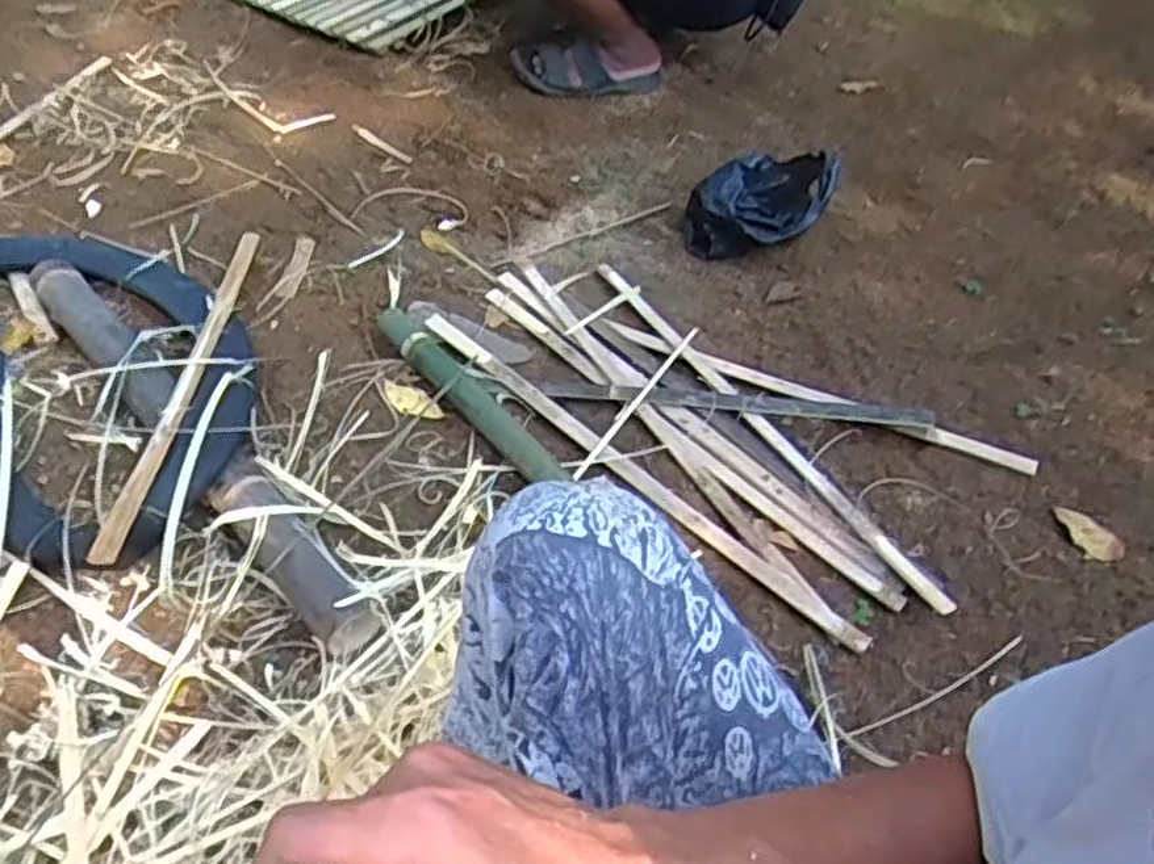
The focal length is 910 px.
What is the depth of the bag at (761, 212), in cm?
144.7
